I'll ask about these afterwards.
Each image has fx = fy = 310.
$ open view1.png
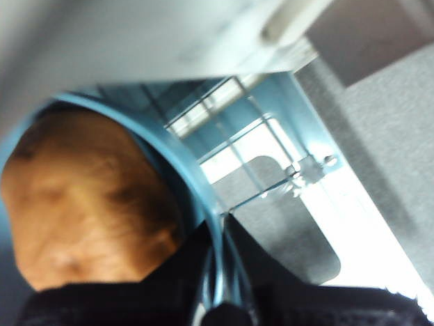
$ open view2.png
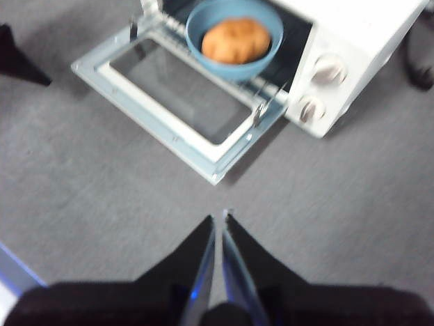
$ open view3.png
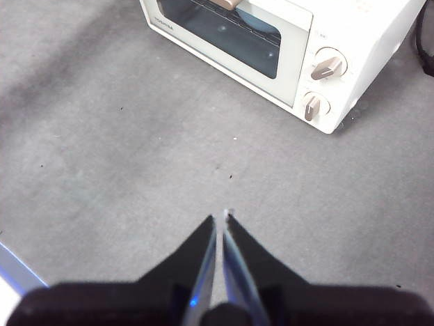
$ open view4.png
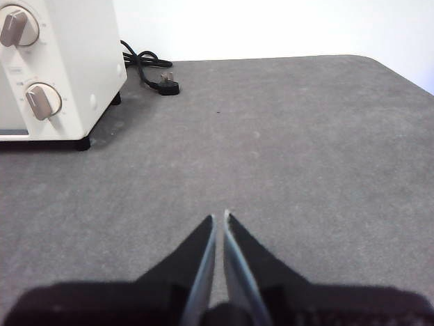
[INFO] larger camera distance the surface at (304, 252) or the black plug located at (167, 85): the black plug located at (167, 85)
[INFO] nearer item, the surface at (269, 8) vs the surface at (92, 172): the surface at (92, 172)
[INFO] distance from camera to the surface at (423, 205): 0.31 m
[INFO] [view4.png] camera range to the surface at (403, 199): 0.32 m
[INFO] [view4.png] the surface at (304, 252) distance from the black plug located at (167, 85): 0.40 m
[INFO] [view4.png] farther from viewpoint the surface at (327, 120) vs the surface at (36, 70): the surface at (327, 120)
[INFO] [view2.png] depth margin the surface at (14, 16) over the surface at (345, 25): 0.28 m
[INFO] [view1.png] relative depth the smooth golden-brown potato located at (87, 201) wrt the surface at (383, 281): -0.09 m
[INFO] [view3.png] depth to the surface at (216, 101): 0.51 m
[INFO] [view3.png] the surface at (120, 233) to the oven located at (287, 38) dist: 0.33 m
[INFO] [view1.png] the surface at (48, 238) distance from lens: 0.11 m
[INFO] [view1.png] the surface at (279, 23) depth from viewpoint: 0.06 m
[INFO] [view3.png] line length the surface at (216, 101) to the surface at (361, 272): 0.32 m
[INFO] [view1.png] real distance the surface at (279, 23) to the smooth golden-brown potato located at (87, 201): 0.08 m
